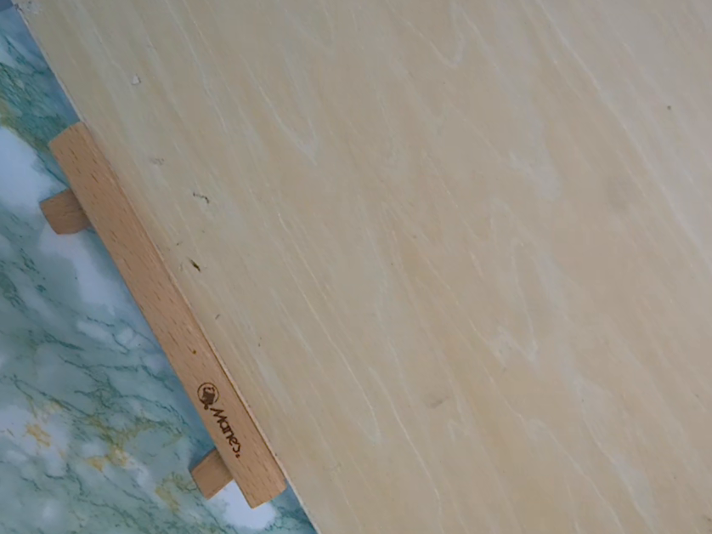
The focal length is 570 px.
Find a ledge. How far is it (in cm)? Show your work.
Pixel: (163, 310)
Edge pixels: (51, 143), (256, 505)
Apparent size = √((256 − 51)² + (505 − 143)²) = 416 px
Physical size ≈ 20.3 cm
Distance = focal length × physical size / apparent size = 570 × 20.3 / 416 = 27.8 cm
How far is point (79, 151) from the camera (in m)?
0.29
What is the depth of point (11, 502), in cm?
24.7
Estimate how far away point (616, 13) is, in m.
0.20
